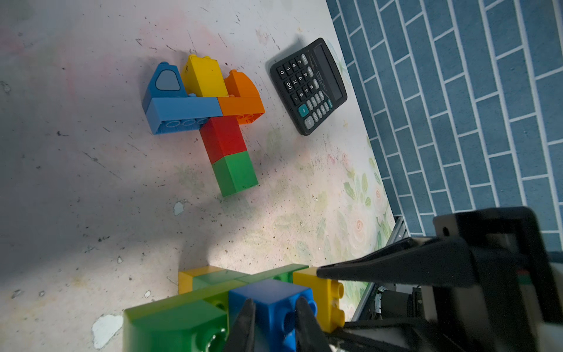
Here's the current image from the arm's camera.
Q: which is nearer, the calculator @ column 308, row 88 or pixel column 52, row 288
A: That would be pixel column 52, row 288.
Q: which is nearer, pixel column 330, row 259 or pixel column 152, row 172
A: That would be pixel column 152, row 172.
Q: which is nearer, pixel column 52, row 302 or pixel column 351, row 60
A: That would be pixel column 52, row 302.
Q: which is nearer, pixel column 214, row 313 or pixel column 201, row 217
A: That would be pixel column 214, row 313.
